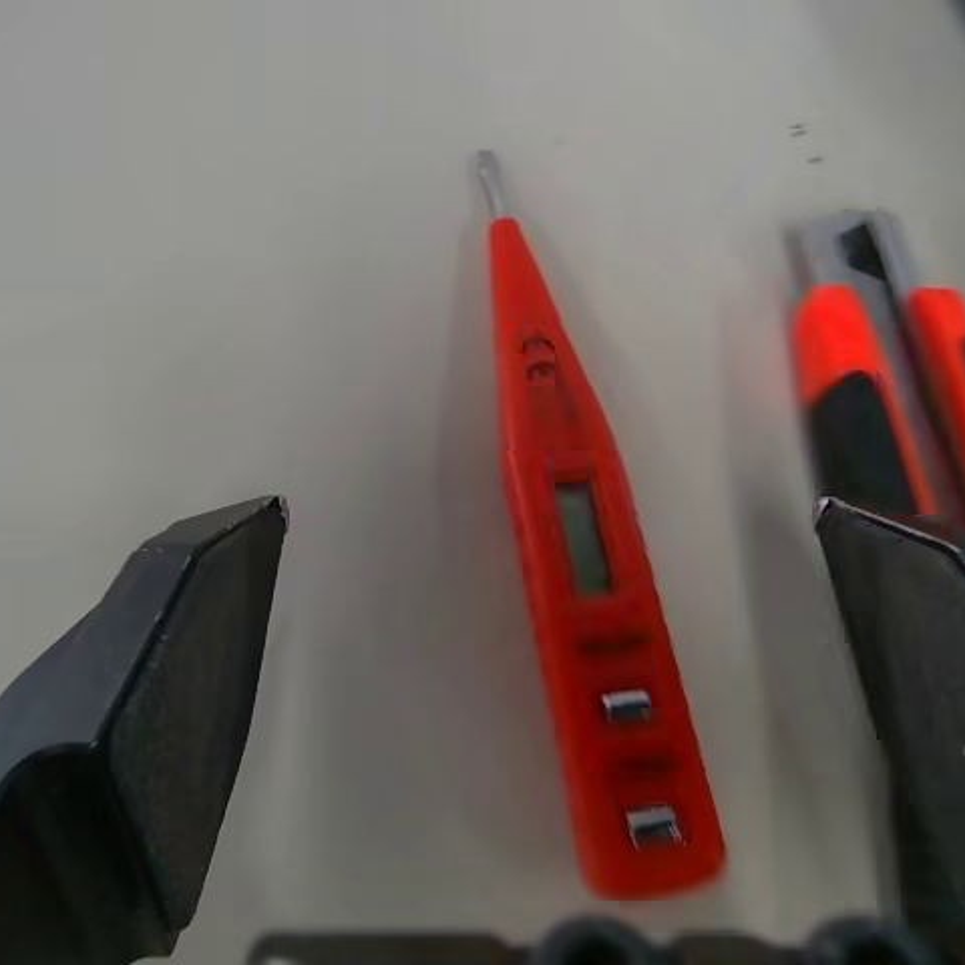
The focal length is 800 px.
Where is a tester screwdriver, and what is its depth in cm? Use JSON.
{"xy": [588, 573], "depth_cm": 10.3}
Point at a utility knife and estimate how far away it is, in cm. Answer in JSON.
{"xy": [891, 403], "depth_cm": 11.6}
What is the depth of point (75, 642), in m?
0.066
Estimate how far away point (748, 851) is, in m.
0.100
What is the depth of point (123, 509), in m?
0.111
